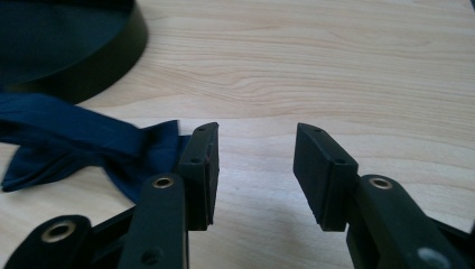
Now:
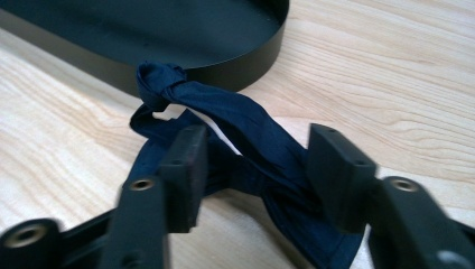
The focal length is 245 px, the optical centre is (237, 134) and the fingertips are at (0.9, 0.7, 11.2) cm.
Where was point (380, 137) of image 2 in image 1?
[222, 96]
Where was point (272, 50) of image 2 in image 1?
[131, 48]
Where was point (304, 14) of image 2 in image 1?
[173, 11]
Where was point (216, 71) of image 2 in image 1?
[68, 74]
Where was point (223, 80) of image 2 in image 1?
[82, 81]
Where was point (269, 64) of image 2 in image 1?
[133, 60]
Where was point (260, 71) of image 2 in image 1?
[123, 67]
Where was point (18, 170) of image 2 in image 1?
out of view
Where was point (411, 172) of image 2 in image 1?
[244, 117]
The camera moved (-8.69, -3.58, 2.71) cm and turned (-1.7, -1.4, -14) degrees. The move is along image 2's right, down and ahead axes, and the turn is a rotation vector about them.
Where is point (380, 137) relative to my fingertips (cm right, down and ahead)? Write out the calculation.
Match in image 1: (222, 96)
Lens distortion: small
Corrected for the turn = (222, 96) rotated by (1.7, 1.4, 14) degrees = (238, 87)
Disparity in x = 238 - 380 = -142 px
Pixels from centre = 238 - 237 = 1 px
Depth = (focal length × move right - pixels from centre × move ahead) / disparity = (245 × (-8.69) - 1 × 2.71) / (-142) = (-2129.05 - 2.71) / (-142) = -2131.76 / (-142) = 15.0 cm
Right of the camera = (x - centre x) × depth / focal length = (380 - 237) × 15.0 / 245 = 8.8 cm
Down from the camera = (y - centre y) × depth / focal length = (137 - 134) × 15.0 / 245 = 0.2 cm
From the fingertips = (right, down, depth) - fingertips = (8.8, 0.2, 15.0) - (0.9, 0.7, 11.2) = (7.9, -0.5, 3.8) cm
Between the fingers? no
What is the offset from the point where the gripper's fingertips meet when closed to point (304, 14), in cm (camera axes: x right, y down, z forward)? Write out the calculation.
Match in image 1: (173, 11)
Lens distortion: small
Corrected for the turn = (173, 11) rotated by (1.7, 1.4, 14) degrees = (211, -9)
Disparity in x = 211 - 304 = -93 px
Pixels from centre = 211 - 237 = -26 px
Depth = (focal length × move right - pixels from centre × move ahead) / disparity = (245 × (-8.69) - (-26) × 2.71) / (-93) = (-2129.05 - (-70.46)) / (-93) = -2058.59 / (-93) = 22.1 cm
Right of the camera = (x - centre x) × depth / focal length = (304 - 237) × 22.1 / 245 = 6.0 cm
Down from the camera = (y - centre y) × depth / focal length = (14 - 134) × 22.1 / 245 = -10.8 cm
From the fingertips = (right, down, depth) - fingertips = (6.0, -10.8, 22.1) - (0.9, 0.7, 11.2) = (5.1, -11.5, 10.9) cm
Between the fingers? no
